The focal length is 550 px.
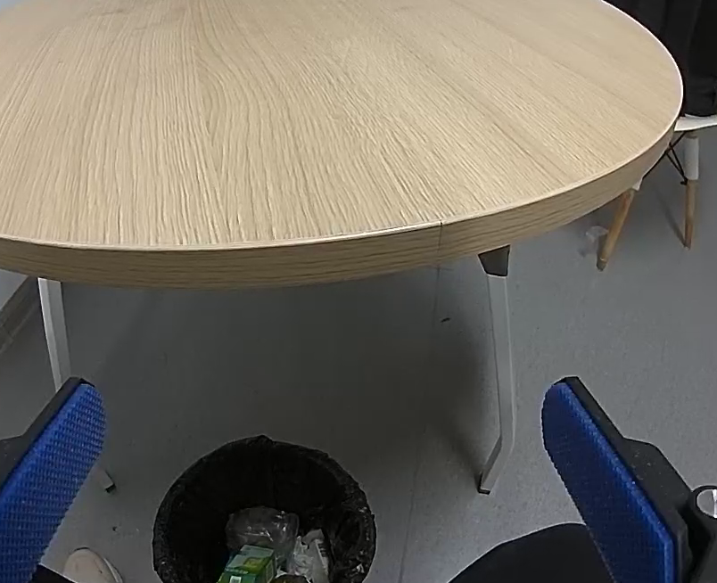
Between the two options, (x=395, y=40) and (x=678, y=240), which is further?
(x=678, y=240)

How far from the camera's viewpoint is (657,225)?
148.5 cm

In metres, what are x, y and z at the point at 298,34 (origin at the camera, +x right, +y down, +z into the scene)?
(-0.049, -0.214, 0.423)

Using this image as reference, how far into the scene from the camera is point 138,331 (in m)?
1.153

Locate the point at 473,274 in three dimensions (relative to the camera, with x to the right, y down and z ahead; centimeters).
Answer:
(27.8, -4.0, 131.8)

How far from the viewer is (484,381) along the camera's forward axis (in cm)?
108.9

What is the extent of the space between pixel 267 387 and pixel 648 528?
3.373ft

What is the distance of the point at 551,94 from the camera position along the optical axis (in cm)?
34.6

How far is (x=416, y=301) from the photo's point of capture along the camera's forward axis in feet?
4.106

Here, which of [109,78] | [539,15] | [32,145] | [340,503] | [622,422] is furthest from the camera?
[622,422]

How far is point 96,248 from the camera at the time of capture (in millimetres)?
221

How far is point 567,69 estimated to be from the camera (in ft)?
1.264

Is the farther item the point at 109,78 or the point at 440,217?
the point at 109,78

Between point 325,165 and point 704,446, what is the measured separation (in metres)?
1.082

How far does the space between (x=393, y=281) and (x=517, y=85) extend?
95.2cm

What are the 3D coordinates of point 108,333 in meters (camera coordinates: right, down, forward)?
(-0.557, 0.104, 1.141)

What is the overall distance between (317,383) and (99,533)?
1.672ft

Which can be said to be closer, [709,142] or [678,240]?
[678,240]

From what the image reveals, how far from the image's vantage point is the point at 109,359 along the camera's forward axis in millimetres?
1091

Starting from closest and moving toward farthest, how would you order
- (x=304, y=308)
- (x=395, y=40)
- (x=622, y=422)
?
(x=395, y=40)
(x=622, y=422)
(x=304, y=308)

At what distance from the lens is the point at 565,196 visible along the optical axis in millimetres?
261

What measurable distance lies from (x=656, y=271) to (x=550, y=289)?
34.9cm

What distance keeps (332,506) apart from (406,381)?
1.399 ft
